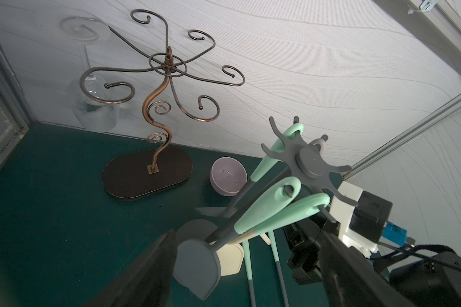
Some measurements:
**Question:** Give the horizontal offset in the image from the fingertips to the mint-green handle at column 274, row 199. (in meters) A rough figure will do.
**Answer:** Compared with the fingertips, the mint-green handle at column 274, row 199 sits off to the side by 0.03 meters right.

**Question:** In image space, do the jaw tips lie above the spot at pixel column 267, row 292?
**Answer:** Yes.

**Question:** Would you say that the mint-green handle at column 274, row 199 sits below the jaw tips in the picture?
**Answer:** No.

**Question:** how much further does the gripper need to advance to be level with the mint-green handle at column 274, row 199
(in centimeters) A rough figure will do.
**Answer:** Looking down the gripper's axis, the fingertips are behind the mint-green handle at column 274, row 199 by 7 centimeters.

